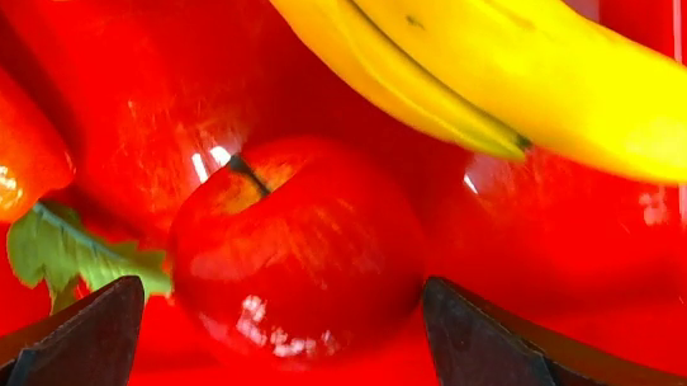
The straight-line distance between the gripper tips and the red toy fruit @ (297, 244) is 0.020 m.
